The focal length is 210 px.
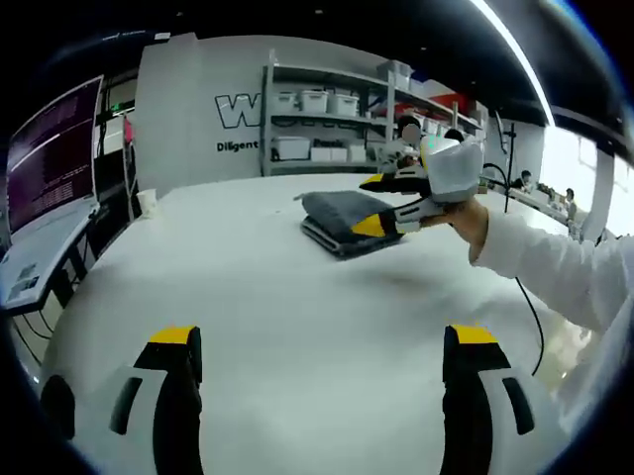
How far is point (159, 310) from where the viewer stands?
208 mm

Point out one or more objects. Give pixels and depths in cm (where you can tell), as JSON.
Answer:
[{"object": "cable", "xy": [536, 317]}, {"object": "paper cup", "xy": [147, 201], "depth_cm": 48.3}, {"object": "white table", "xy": [248, 287], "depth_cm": 27.3}, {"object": "screen", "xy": [50, 158]}, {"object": "dark grey folded towel", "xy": [332, 210], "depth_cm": 38.2}]

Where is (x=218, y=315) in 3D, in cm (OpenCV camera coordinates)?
(-12.3, 9.5, 22.1)

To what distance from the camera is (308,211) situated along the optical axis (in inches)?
16.93

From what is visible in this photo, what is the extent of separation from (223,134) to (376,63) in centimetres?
260.6

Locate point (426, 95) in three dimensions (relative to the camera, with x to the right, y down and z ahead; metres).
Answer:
(2.059, -2.742, 2.999)

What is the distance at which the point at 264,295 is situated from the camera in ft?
0.860

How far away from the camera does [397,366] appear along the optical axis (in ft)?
0.546

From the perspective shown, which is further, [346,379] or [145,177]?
[145,177]

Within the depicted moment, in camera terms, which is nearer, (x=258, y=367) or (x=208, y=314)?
(x=258, y=367)

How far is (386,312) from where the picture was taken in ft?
0.780

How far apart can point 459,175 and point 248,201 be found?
0.599 m

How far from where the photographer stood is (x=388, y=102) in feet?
6.961

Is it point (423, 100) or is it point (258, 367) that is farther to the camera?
point (423, 100)

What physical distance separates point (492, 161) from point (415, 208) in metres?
5.774

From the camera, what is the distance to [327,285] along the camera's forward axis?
0.286 m

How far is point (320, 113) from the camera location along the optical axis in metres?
1.949

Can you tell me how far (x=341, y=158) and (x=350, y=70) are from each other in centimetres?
148.2
